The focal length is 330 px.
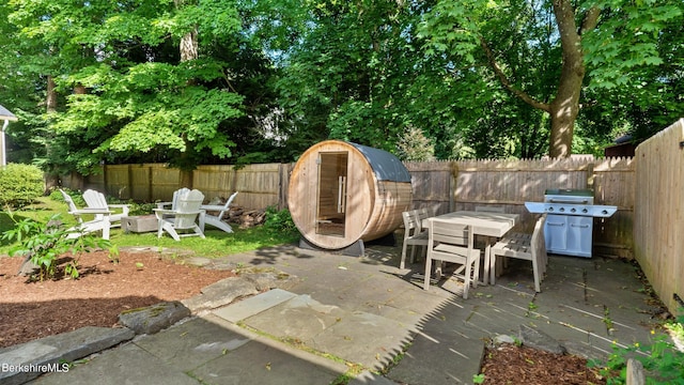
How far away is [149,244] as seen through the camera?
6.44 metres

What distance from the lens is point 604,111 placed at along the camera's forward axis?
9.67 meters

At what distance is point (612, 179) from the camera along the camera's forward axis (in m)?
6.61

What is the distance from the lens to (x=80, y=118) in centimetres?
1041

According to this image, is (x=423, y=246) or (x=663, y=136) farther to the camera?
(x=423, y=246)

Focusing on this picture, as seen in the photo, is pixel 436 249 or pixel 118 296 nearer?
pixel 118 296

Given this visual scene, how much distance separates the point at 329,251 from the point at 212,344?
12.6 ft

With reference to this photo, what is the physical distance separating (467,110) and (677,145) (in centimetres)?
630

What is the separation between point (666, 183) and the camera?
3.95 m

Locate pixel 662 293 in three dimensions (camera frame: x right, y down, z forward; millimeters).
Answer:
(3718, 1173, 3846)

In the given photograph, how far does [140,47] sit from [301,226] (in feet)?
37.4

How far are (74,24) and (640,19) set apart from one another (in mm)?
13898

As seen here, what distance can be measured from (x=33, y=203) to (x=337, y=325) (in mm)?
14562

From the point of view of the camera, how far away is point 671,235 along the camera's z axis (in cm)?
361

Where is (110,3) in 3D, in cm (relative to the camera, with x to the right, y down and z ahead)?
(-723, -590, 1035)

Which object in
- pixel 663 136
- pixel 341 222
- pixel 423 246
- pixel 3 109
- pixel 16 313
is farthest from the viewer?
pixel 3 109

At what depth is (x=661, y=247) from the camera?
13.2 feet

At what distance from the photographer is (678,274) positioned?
3.34 meters

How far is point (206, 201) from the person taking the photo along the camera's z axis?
12336mm

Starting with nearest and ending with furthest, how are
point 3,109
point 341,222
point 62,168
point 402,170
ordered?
point 402,170 < point 341,222 < point 3,109 < point 62,168

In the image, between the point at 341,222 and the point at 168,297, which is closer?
the point at 168,297

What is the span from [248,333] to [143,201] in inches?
583

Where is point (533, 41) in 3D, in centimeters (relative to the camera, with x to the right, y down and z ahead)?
(666, -525, 1149)
